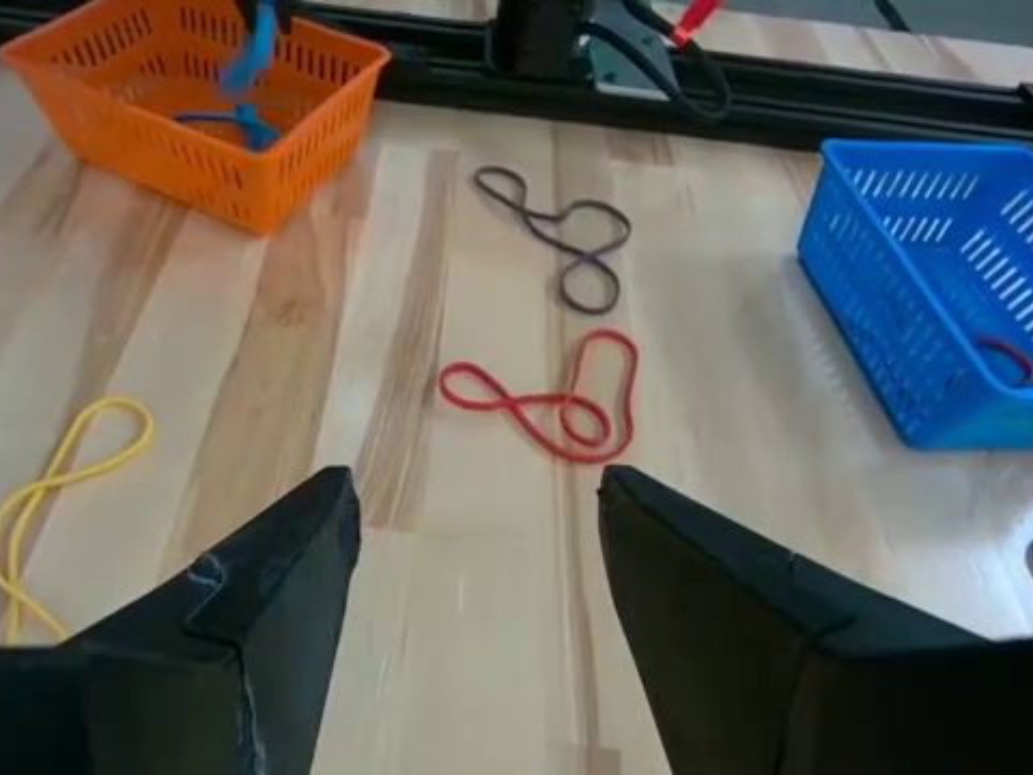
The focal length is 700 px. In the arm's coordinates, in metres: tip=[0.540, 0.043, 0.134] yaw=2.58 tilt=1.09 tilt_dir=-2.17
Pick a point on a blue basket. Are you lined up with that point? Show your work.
Blue basket: at (956, 248)
Where the gripper would land if lowered vertically: (429, 740)
Offset right in the picture ≈ 0.276 m
Offset up in the picture ≈ 0.237 m
Picture right, in the arm's axes = (cos(yaw), sin(yaw)) = (cos(2.58), sin(2.58)) = (-0.846, 0.533)
Picture up, in the arm's axes = (-sin(yaw), cos(yaw)) = (-0.533, -0.846)
Move = offset right × picture right + offset up × picture up = 0.276 × (-0.846, 0.533) + 0.237 × (-0.533, -0.846) = (-0.360, -0.053) m
New position = tip + move = (0.540, 0.043) + (-0.360, -0.053) = (0.180, -0.010) m
Distance to move = √((-0.360)² + (-0.053)²) = 0.364 m
Lined up (within 0.02 m)? 0.364 ≥ 0.02, so no
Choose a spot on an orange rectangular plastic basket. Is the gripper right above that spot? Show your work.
Orange rectangular plastic basket: at (119, 65)
Where the gripper would land if lowered vertically: (429, 740)
Offset right in the picture ≈ -0.172 m
Offset up in the picture ≈ 0.317 m
Picture right, in the arm's axes = (cos(yaw), sin(yaw)) = (cos(2.58), sin(2.58)) = (-0.846, 0.533)
Picture up, in the arm's axes = (-sin(yaw), cos(yaw)) = (-0.533, -0.846)
Move = offset right × picture right + offset up × picture up = -0.172 × (-0.846, 0.533) + 0.317 × (-0.533, -0.846) = (-0.023, -0.360) m
New position = tip + move = (0.540, 0.043) + (-0.023, -0.360) = (0.517, -0.317) m
Distance to move = √((-0.023)² + (-0.360)²) = 0.361 m
Lined up (within 0.02 m)? 0.361 ≥ 0.02, so no
